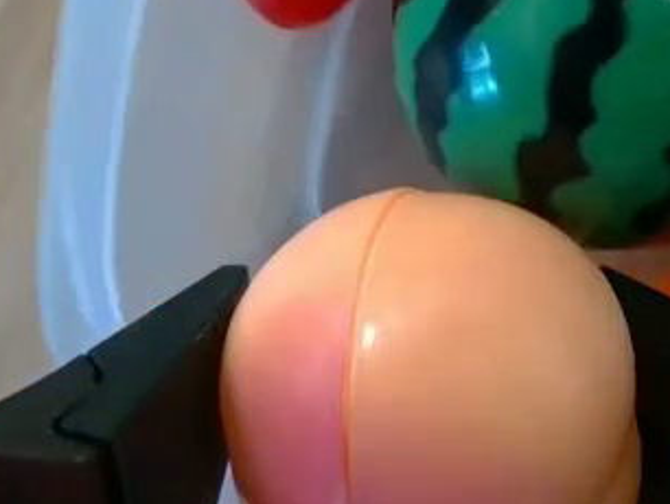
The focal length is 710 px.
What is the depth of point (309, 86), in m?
0.142
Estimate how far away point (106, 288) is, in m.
0.150
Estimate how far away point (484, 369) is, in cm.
7.4
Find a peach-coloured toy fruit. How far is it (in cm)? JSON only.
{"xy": [428, 373], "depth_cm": 7.4}
